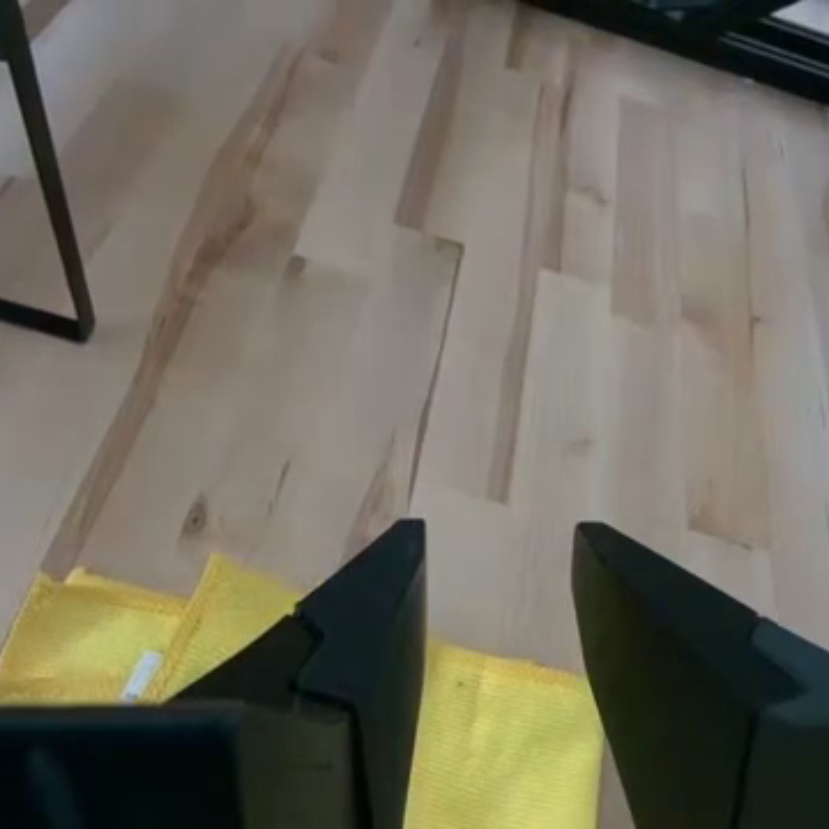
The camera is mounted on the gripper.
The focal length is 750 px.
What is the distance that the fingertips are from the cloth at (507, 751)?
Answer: 195 millimeters
